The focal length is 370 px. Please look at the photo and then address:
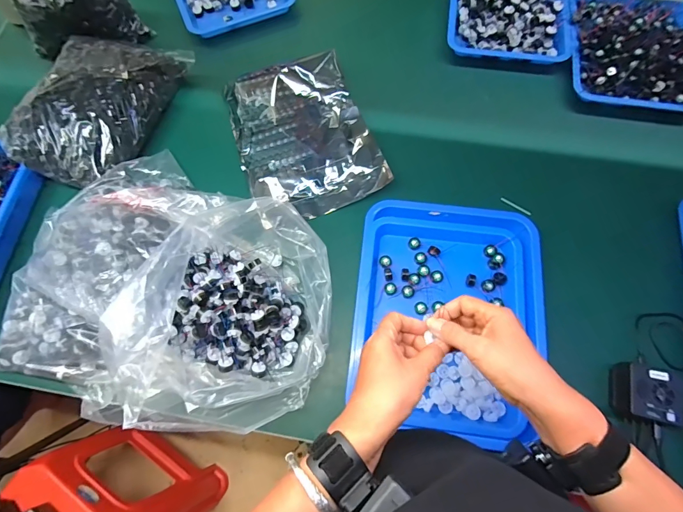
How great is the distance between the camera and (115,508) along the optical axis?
0.828 metres

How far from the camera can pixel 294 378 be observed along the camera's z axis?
0.572 meters

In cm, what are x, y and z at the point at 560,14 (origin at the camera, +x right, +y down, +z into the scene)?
(47.4, -52.3, 79.4)

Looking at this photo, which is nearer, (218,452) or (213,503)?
(213,503)

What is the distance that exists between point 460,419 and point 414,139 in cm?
54.1

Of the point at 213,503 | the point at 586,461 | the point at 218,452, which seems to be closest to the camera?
the point at 586,461

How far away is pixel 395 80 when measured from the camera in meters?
0.850

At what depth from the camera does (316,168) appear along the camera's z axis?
702mm

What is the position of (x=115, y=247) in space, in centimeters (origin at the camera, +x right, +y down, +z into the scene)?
(-36.5, -1.4, 59.2)

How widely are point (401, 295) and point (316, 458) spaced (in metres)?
0.368

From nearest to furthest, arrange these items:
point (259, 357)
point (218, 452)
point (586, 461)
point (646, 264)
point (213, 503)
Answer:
point (586, 461) → point (259, 357) → point (646, 264) → point (213, 503) → point (218, 452)

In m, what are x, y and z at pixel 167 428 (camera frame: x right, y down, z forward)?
(-0.220, 0.217, 0.461)

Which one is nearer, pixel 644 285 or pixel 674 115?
pixel 644 285

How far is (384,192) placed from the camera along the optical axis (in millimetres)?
807

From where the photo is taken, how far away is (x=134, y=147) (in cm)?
72.0

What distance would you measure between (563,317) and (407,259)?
0.922ft

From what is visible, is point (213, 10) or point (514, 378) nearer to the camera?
point (514, 378)

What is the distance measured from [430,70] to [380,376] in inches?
28.79

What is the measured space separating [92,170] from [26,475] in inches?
28.10

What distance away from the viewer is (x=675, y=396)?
535mm

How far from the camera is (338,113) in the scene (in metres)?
0.730

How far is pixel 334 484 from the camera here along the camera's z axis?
0.278 meters

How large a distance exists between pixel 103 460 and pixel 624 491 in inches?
59.21
